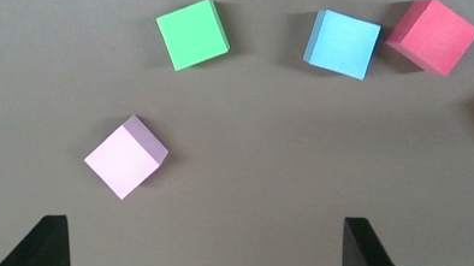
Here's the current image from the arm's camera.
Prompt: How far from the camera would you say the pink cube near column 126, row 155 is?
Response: 51.4 centimetres

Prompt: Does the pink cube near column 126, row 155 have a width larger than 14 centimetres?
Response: no

